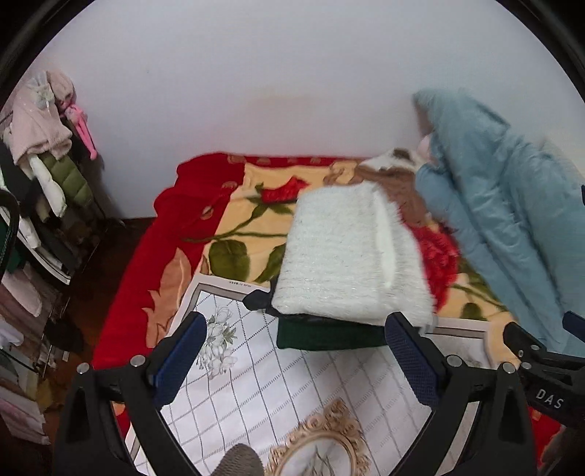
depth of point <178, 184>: 0.782 m
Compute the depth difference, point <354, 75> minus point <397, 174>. -0.166 m
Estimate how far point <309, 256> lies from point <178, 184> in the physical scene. 0.709 m
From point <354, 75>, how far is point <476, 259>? 0.762 m
